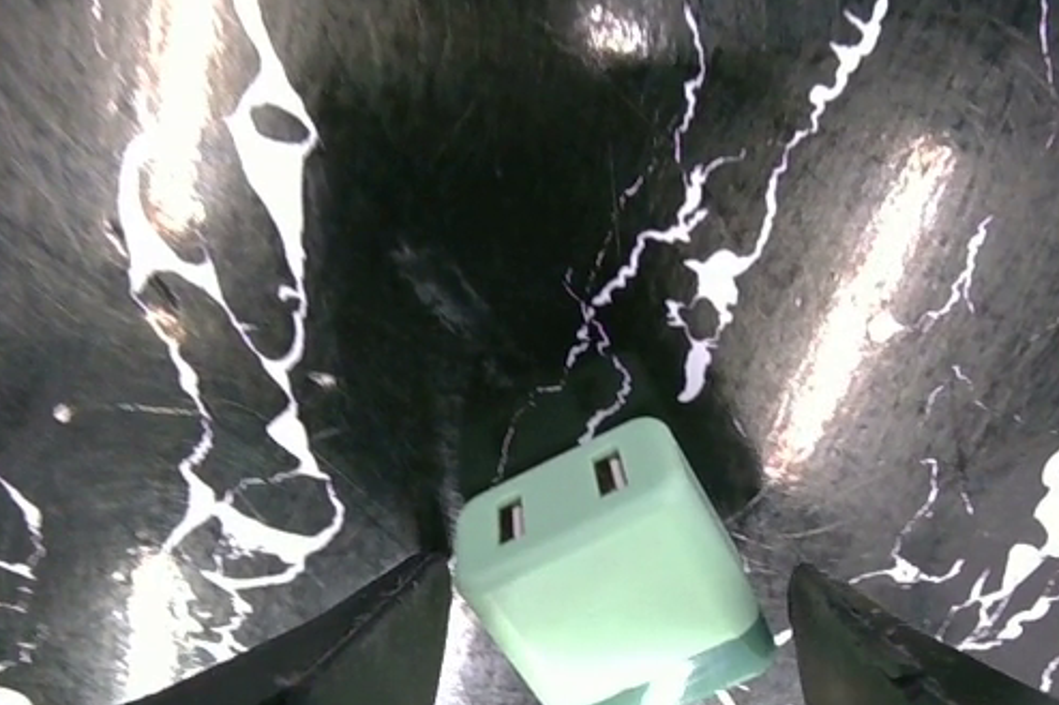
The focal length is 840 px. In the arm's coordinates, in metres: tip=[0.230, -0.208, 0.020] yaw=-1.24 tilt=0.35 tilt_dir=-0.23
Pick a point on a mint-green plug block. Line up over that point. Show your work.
Mint-green plug block: at (609, 579)
Where the gripper would land: (620, 587)
Error right in the picture ≈ -0.004 m
Error up in the picture ≈ 0.015 m
Picture right, in the arm's axes = (cos(yaw), sin(yaw)) = (cos(-1.24), sin(-1.24)) = (0.325, -0.946)
Picture up, in the arm's axes = (-sin(yaw), cos(yaw)) = (0.946, 0.325)
Move = error right * picture right + error up * picture up = -0.004 * (0.325, -0.946) + 0.015 * (0.946, 0.325) = (0.013, 0.009) m
Target = tip + move = (0.230, -0.208) + (0.013, 0.009) = (0.243, -0.199) m
Distance to move = sqrt(0.013^2 + 0.009^2) = 0.016 m
Lined up already (within 0.02 m)? 0.016 < 0.02, so yes
